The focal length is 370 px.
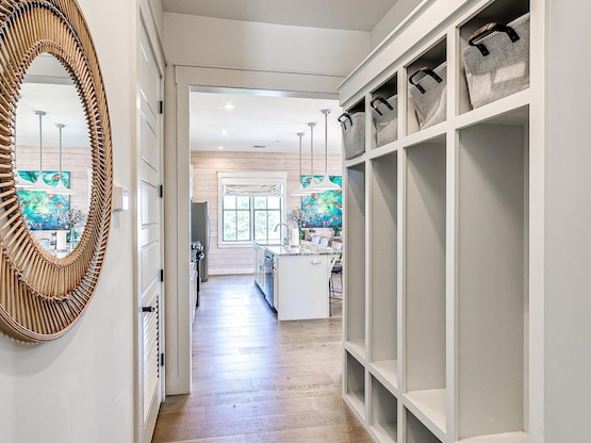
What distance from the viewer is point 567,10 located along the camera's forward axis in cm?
105

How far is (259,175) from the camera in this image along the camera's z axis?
328 inches

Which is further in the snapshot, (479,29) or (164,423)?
(164,423)

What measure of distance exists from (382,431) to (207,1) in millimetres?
2975

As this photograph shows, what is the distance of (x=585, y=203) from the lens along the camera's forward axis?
1.06 meters

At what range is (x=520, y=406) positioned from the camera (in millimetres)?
1540

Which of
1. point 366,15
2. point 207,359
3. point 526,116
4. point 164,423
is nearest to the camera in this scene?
point 526,116

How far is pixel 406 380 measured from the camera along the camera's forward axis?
1848 mm

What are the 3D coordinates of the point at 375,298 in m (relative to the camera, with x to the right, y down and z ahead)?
(0.47, 0.45, 2.21)

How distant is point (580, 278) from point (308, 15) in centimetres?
248

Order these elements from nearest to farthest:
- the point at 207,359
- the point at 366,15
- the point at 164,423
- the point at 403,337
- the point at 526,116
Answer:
the point at 526,116
the point at 403,337
the point at 164,423
the point at 366,15
the point at 207,359

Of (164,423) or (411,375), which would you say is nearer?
(411,375)

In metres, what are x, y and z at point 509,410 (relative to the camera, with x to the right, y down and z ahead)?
(0.85, 0.75, 1.53)

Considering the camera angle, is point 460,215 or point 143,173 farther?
point 143,173

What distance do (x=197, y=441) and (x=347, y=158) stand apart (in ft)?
6.60

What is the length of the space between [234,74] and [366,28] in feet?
3.71

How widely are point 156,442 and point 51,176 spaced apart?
6.49 feet

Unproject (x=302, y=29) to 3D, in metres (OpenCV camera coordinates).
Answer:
(0.06, -1.51, 2.90)

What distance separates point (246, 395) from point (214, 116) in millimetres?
3878

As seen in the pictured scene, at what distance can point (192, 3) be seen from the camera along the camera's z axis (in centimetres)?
254

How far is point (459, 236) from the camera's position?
1.48 meters

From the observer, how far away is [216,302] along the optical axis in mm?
5599

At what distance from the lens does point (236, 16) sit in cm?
271
